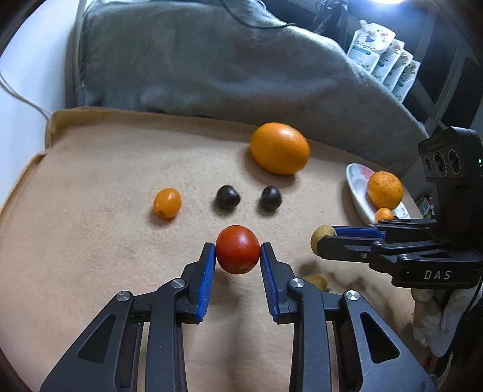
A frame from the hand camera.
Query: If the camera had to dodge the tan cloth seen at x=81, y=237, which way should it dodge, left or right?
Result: Right.
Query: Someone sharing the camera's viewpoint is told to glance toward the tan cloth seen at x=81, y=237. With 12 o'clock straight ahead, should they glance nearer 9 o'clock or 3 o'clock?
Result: 9 o'clock.
